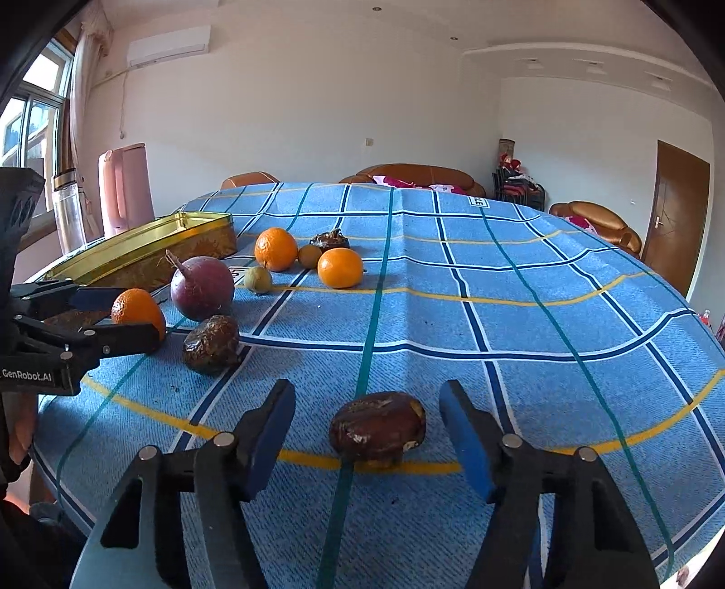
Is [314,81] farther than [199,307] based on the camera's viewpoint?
Yes

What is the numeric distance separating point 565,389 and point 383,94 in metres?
3.34

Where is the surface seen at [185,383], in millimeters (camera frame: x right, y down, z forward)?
(-108, 43, 138)

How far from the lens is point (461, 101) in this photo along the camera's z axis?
9.345 feet

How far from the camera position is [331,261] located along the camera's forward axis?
0.23 m

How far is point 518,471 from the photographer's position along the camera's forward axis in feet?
0.18

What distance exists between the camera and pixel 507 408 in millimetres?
127

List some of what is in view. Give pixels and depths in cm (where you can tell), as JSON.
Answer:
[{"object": "clear bottle", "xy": [68, 209]}, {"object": "wrinkled dark brown fruit", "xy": [379, 428], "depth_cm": 9.2}, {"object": "pink kettle", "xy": [125, 190]}]

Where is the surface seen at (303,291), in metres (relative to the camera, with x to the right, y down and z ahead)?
(-0.054, -0.018, 0.239)

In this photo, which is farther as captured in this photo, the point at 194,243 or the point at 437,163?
the point at 437,163

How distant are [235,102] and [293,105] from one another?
1.864 ft

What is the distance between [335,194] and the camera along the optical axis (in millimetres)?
453

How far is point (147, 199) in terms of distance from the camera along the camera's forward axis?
1.451ft

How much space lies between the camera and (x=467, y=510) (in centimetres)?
8.2

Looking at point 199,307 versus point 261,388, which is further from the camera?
point 199,307

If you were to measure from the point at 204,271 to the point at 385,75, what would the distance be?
335.8 centimetres

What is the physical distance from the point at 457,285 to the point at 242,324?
19.0 centimetres

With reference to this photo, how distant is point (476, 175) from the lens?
138.96 inches
